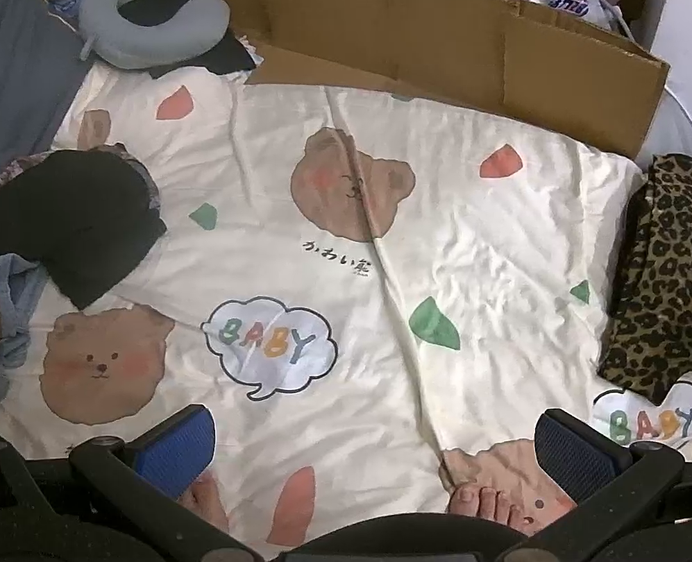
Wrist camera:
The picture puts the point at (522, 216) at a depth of 666 millimeters.
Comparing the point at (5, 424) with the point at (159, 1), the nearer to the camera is the point at (5, 424).
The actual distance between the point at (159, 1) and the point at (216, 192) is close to 441 millimeters.
